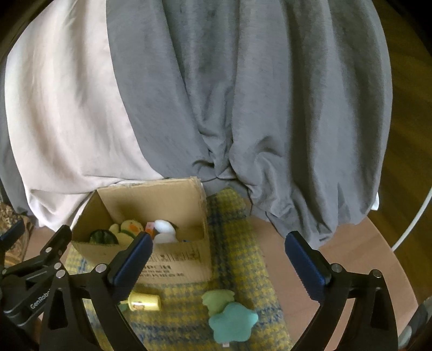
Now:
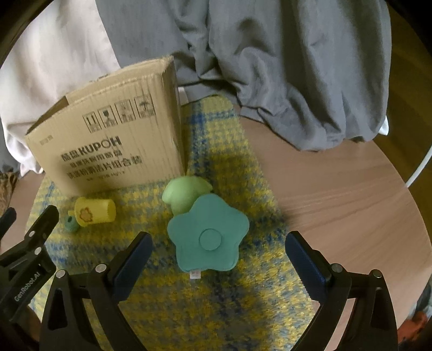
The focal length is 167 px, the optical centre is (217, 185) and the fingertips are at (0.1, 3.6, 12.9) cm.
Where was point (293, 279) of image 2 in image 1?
[284, 342]
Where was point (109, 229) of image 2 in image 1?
[157, 314]
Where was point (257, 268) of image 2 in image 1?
[262, 338]
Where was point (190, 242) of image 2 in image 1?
[223, 329]
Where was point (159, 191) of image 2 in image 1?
[193, 289]
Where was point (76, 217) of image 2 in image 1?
[129, 305]
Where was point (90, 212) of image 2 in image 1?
[142, 304]
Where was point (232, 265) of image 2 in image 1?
[247, 338]
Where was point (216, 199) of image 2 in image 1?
[239, 304]
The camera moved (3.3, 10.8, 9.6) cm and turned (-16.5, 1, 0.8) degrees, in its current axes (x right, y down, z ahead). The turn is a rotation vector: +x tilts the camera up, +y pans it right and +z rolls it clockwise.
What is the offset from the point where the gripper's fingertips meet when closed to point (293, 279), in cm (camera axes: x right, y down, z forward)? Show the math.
Match in image 1: (284, 342)
Lens distortion: too large to triangulate
Depth ≈ 14.7 cm
Right of the camera ≈ 8.2 cm
Down from the camera ≈ 10.2 cm
From the fingertips = (right, down, depth) - fingertips = (8.2, 10.2, 14.7) - (0.1, 3.6, 12.9) = (8.1, 6.6, 1.8) cm
Between the fingers? no
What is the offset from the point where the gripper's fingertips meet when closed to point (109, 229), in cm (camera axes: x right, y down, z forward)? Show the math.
Match in image 1: (157, 314)
Lens distortion: large, but it mostly cancels out here
Without the rotation = (157, 314) rotated by (16.5, -1, -0.8) degrees = (164, 251)
Shift in x = 164 - 109 = 55 px
Pixels from centre = 164 - 217 = -53 px
Depth = (focal length × move right - pixels from centre × move ahead) / shift = (167 × 3.3 - (-53) × 9.6) / 55 = (551.1 - (-508.8)) / 55 = 1059.9 / 55 = 19.3 cm
Right of the camera ≈ -15.3 cm
Down from the camera ≈ 6.2 cm
From the fingertips = (right, down, depth) - fingertips = (-15.3, 6.2, 19.3) - (0.1, 3.6, 12.9) = (-15.4, 2.6, 6.4) cm
Between the fingers? no
